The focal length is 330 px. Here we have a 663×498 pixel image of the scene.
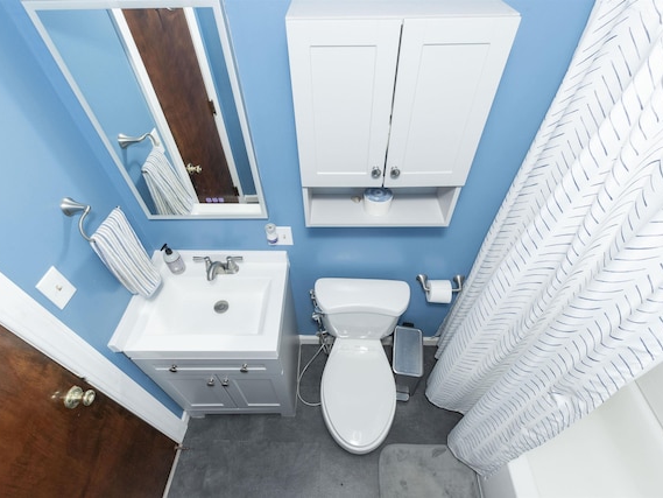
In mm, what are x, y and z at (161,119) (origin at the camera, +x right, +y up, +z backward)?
(-627, 477, -1233)

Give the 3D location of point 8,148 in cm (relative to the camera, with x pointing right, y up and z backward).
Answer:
(-86, 27, -89)

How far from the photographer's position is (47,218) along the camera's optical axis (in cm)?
101

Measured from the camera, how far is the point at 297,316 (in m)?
2.00

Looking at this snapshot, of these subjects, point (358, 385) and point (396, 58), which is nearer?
point (396, 58)

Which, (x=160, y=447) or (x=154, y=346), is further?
(x=160, y=447)

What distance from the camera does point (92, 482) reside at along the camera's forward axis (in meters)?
1.23

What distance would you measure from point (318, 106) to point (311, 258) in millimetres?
820

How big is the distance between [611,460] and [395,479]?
98cm

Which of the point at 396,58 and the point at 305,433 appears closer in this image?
the point at 396,58

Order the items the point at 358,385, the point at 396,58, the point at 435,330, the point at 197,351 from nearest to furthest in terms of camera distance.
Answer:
the point at 396,58, the point at 197,351, the point at 358,385, the point at 435,330

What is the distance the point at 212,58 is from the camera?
40.7 inches

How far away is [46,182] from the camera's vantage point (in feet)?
3.30

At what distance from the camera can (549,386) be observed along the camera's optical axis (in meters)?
1.08

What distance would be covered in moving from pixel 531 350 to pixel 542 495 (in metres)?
0.78

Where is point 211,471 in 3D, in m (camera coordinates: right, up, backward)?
(-0.63, -1.16, -1.74)

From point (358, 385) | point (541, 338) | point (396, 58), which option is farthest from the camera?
point (358, 385)

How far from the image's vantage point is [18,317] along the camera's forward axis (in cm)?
91

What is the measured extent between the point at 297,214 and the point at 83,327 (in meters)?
0.86

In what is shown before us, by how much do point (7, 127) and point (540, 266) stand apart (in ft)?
5.12

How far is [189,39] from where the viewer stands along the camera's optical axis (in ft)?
3.34

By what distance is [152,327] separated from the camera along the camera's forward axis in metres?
1.43

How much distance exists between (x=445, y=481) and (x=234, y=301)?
1383mm
